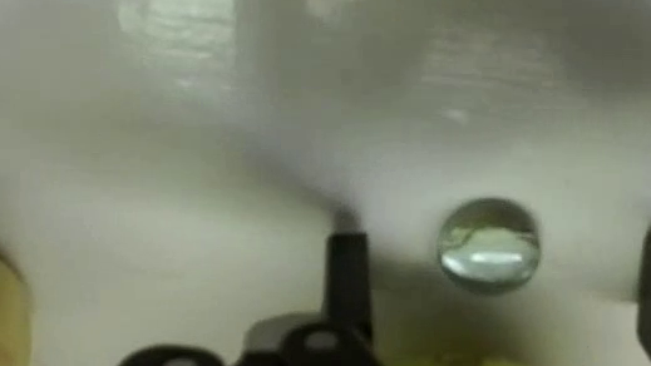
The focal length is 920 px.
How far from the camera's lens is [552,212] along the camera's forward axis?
164 mm

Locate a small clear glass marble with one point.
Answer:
(487,248)

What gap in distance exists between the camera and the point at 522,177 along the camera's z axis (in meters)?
0.160

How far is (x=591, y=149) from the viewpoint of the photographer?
0.509 ft

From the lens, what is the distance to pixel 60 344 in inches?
7.67

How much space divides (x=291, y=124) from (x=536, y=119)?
0.135ft

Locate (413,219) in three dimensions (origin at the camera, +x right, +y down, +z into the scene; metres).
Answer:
(0.016, 0.007, 0.167)

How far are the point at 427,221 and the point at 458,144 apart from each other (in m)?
0.018

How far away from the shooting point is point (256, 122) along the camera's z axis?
0.157 m

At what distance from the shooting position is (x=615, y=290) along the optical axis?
174 millimetres

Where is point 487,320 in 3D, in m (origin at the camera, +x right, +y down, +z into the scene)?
(0.032, 0.027, 0.181)

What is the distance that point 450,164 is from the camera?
0.159 m

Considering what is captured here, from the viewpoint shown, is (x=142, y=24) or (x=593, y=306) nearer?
(x=142, y=24)

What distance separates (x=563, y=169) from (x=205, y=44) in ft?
0.212

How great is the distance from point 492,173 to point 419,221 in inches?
0.66

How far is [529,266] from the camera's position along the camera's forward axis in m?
0.169

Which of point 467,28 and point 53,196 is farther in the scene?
point 53,196
